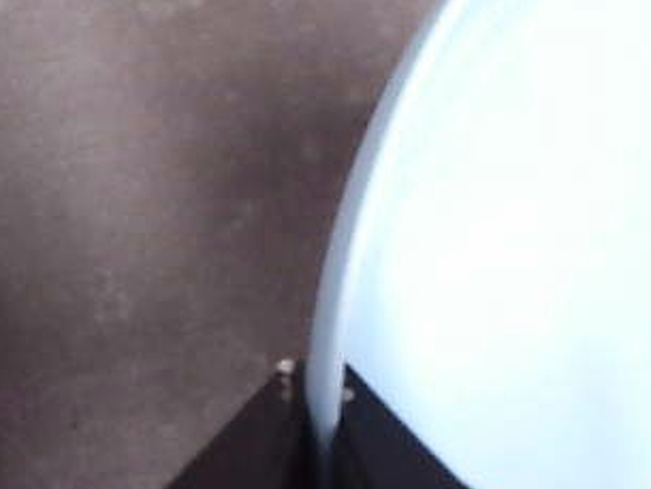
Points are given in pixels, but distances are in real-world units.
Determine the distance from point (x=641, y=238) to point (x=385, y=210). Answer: About 5.8 cm
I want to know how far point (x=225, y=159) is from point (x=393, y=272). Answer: About 25.6 cm
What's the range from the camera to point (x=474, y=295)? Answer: About 16.2 cm
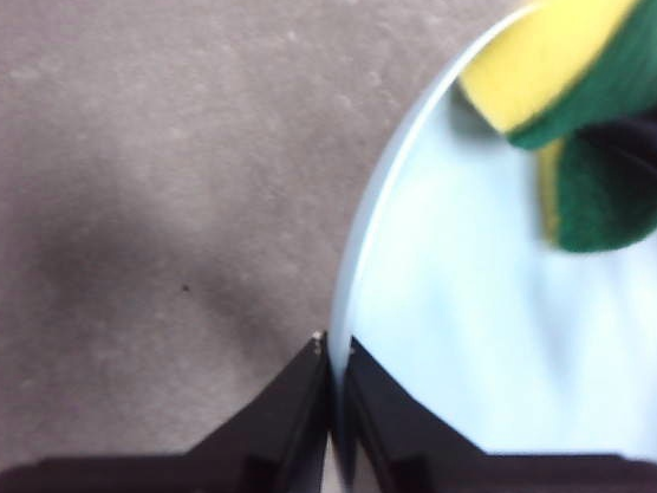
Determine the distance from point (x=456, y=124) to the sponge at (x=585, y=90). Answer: About 4.5 cm
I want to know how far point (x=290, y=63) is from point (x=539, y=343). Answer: About 30.2 cm
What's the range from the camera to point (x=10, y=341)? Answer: About 27.5 cm
